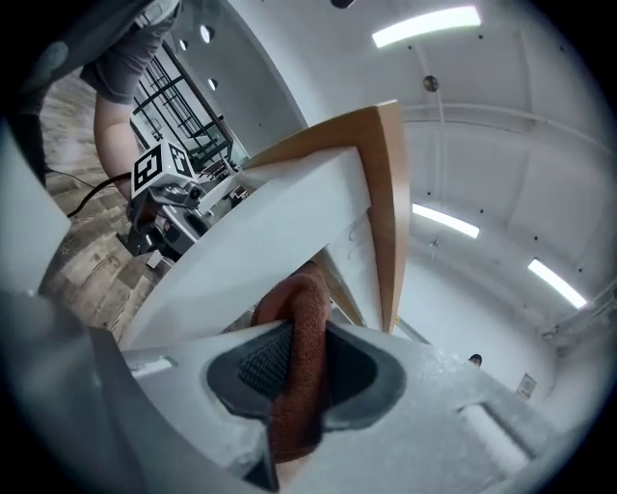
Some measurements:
> The spot at pixel (418, 198) — depth? (in meters)
2.485 m
> depth of the spot at pixel (424, 299)
(in meters)
2.366 m
> How far away does the spot at pixel (430, 224) sit from the point where this was shot? (in meters)
2.498 m
> Find the distance between the spot at pixel (363, 320) and the camera. (in meters)
0.259 m
> Which is more close to camera, the spot at pixel (177, 233) or the spot at pixel (382, 153)?
The spot at pixel (382, 153)
> What depth does the camera see the spot at pixel (333, 207) at? (in meters)
0.098 m
